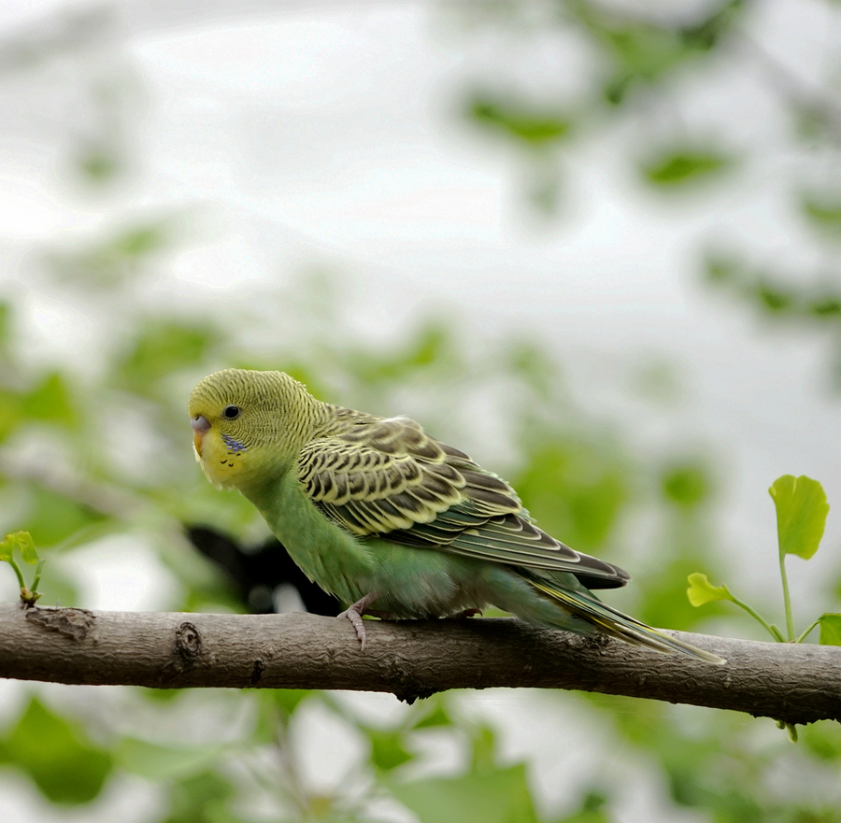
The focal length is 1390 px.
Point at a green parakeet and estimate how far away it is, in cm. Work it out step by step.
Pixel: (397, 515)
Edge pixels: (188, 406), (722, 660)
Span in pixels = √((722 - 188)² + (660 - 406)²) = 591 px
Physical span ≈ 17.5 cm
Depth = focal length · physical span / span in pixels = 1390 · 17.5 / 591 = 41.2 cm
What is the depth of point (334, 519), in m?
0.418
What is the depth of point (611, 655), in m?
0.378
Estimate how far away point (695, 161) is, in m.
0.595
